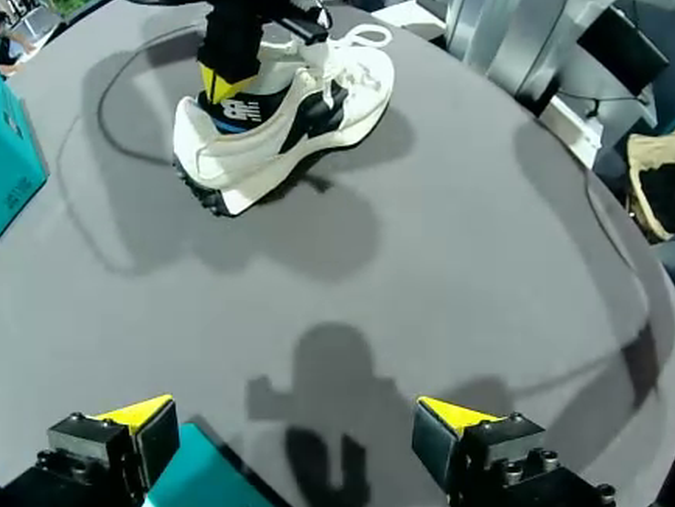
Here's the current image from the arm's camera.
(1) For this image, is point x=258, y=187 less than 10 centimeters away from the camera? Answer yes or no.
Solution: no
(2) Does point x=288, y=374 or point x=92, y=64 sit farther from the camera?
Solution: point x=92, y=64
(3) nearer the camera? point x=252, y=25 or point x=549, y=95
Solution: point x=252, y=25
(4) What distance is point x=568, y=293 from the camera at (cm)?
Solution: approx. 32.2 centimeters
(5) Let me know the depth of point x=529, y=204. Report lengths in cm.
Solution: approx. 36.1 centimeters
